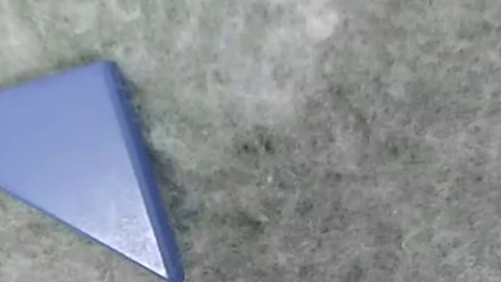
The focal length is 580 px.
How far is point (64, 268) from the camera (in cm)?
13.3
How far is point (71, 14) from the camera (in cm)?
12.5
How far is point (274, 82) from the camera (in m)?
0.128
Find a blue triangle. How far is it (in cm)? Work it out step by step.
Position in the image: (54, 139)
Edge pixels: (35, 207), (112, 65)
Apparent span = sqrt((112 - 35)^2 + (207 - 65)^2) = 162 px
True span ≈ 3.4 cm
Depth = focal length * true span / apparent span = 580 * 3.4 / 162 = 12.2 cm
